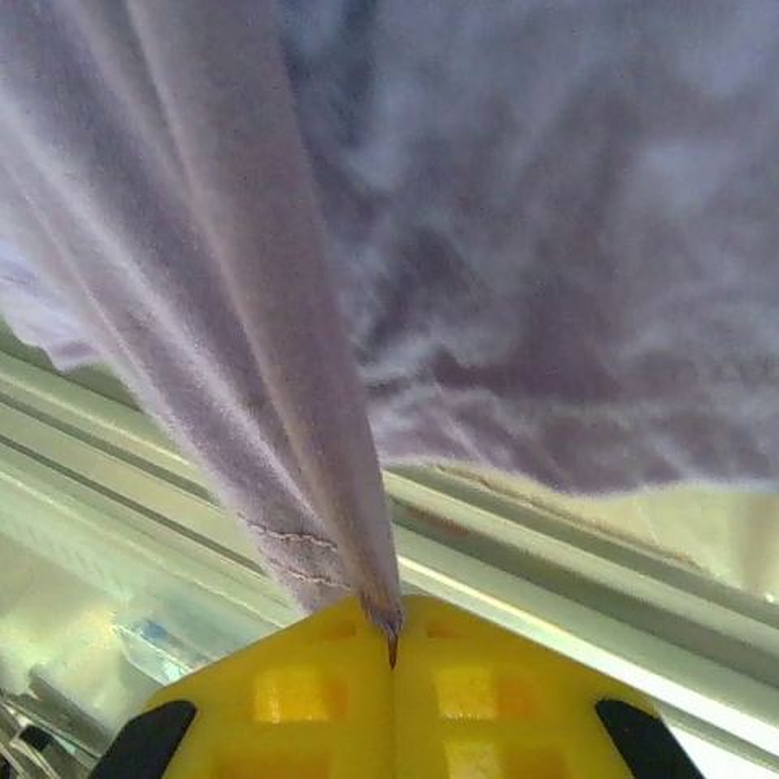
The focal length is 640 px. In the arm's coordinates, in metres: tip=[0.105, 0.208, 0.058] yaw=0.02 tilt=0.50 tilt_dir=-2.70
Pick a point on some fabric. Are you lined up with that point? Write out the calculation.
Fabric: at (614, 218)
Where the gripper would land: (503, 423)
Offset right in the picture: about 0.013 m
Offset up in the picture: about 0.046 m
Picture right, in the arm's axes = (cos(yaw), sin(yaw)) = (cos(0.02), sin(0.02)) = (1.000, 0.020)
Picture up, in the arm's axes = (-sin(yaw), cos(yaw)) = (-0.020, 1.000)
Move = offset right * picture right + offset up * picture up = 0.013 * (1.000, 0.020) + 0.046 * (-0.020, 1.000) = (0.012, 0.046) m
Target = tip + move = (0.105, 0.208) + (0.012, 0.046) = (0.117, 0.254) m
Distance to move = sqrt(0.012^2 + 0.046^2) = 0.048 m
Lined up (within 0.02 m)? 0.048 >= 0.02, so no
